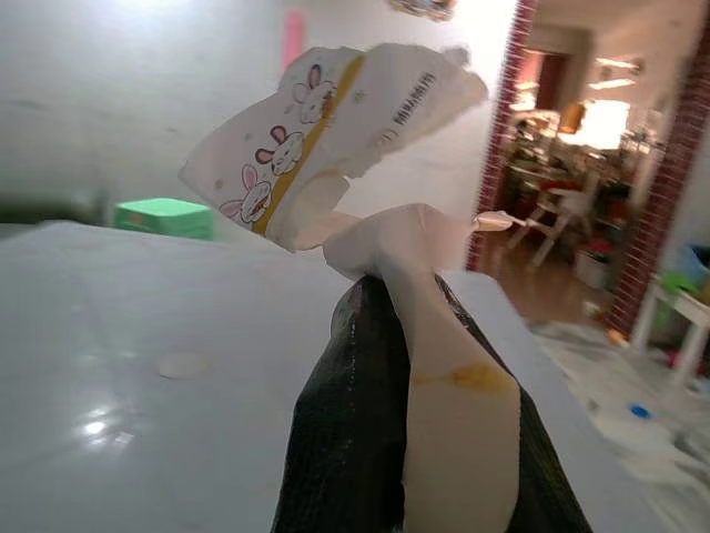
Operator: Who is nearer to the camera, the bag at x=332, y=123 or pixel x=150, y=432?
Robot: the bag at x=332, y=123
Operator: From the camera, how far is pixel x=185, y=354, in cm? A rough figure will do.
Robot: 42 centimetres
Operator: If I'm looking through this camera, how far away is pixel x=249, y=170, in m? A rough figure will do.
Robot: 0.13 metres
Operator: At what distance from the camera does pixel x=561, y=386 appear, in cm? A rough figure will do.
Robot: 44 centimetres
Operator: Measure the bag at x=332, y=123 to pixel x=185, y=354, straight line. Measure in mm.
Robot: 365 millimetres
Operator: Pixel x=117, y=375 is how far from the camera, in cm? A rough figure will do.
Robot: 38 centimetres
